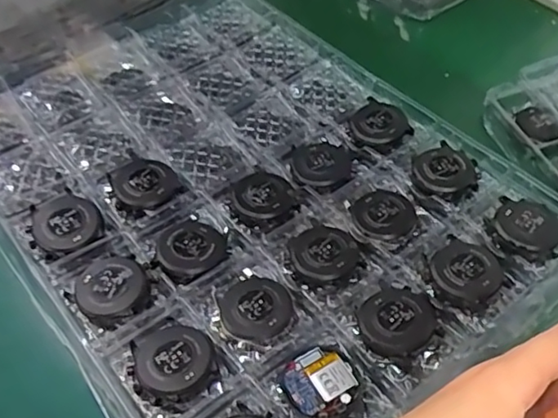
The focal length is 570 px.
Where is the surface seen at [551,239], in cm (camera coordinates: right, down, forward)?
(17.6, 2.0, 35.5)

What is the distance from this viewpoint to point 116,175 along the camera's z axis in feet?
1.411

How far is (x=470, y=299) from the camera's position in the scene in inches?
13.32

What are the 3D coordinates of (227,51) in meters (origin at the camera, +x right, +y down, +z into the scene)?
(-0.046, -0.145, 0.546)

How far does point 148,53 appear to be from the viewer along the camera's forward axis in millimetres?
552

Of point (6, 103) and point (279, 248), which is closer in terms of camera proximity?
point (279, 248)

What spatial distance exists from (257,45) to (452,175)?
0.788ft

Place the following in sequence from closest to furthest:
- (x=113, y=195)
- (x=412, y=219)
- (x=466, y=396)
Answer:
1. (x=466, y=396)
2. (x=412, y=219)
3. (x=113, y=195)

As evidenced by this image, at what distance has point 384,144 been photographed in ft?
1.430

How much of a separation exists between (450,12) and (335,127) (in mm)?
284

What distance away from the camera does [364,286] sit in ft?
1.180

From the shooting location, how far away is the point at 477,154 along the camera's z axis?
0.435 meters

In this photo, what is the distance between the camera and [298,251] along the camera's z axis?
37.0cm

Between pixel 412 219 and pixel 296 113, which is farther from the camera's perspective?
pixel 296 113

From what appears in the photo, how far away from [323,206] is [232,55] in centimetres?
21.1

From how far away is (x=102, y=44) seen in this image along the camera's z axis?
0.556 meters

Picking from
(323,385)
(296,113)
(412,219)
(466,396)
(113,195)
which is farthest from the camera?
(296,113)

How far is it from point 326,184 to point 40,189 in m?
0.209

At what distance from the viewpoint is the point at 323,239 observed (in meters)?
0.374

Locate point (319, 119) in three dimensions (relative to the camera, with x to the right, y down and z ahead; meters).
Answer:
(0.033, -0.073, 0.473)

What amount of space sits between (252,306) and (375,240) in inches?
3.71

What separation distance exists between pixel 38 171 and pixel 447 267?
309 mm

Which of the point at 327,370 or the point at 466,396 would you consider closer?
the point at 466,396
